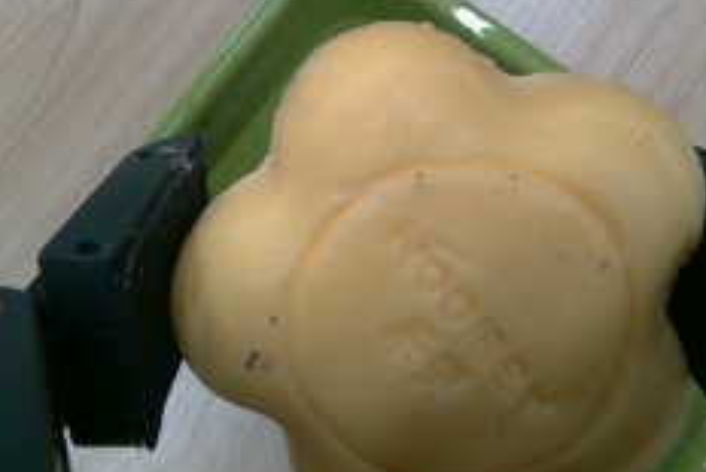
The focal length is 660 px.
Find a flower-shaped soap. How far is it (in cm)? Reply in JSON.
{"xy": [424, 275], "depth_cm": 6.2}
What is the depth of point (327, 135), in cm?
6.5
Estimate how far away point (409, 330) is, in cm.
6.3
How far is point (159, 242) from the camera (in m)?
0.077
